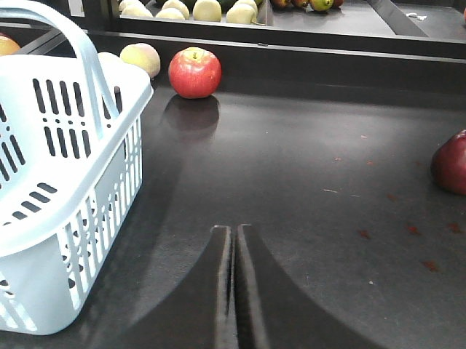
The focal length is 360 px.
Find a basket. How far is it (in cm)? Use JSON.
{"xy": [89, 114], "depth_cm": 28.1}
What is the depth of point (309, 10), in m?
1.27
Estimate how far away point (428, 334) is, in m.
0.33
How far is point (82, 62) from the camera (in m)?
0.26
